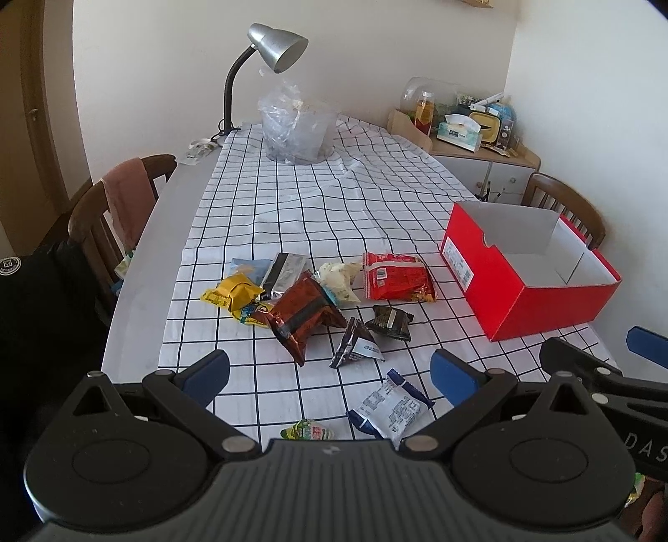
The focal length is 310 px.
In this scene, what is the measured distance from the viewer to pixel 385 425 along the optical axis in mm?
292

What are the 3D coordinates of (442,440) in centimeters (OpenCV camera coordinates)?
(2.5, 3.6, 6.0)

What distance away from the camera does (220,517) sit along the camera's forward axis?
0.125 ft

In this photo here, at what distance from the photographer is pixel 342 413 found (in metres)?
0.31

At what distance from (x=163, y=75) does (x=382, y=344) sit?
3.767ft

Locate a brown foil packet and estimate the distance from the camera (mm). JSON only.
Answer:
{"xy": [303, 319], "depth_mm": 347}

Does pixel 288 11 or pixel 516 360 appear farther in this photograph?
pixel 288 11

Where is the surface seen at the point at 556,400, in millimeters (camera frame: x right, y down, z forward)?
(67, 36, 69)

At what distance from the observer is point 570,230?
485 millimetres

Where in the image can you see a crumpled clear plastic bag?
(299, 129)

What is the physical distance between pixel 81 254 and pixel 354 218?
64.4 centimetres

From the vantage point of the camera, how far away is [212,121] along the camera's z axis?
1.01 m

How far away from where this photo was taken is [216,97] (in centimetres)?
95.5

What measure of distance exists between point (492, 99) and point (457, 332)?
1.27m

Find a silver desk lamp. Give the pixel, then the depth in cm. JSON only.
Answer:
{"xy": [276, 46], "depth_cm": 67.1}

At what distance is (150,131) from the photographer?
95.5cm

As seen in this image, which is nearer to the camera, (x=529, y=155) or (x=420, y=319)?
(x=420, y=319)

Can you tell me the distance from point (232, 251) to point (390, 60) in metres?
1.04

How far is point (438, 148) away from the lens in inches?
39.44

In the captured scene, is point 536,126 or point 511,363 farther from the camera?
point 536,126

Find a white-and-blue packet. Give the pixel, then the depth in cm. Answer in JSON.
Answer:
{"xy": [390, 411], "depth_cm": 30.3}

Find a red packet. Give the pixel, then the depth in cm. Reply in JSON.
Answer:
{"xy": [397, 277], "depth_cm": 45.0}

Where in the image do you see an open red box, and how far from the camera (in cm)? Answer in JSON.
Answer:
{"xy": [543, 307], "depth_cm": 35.6}
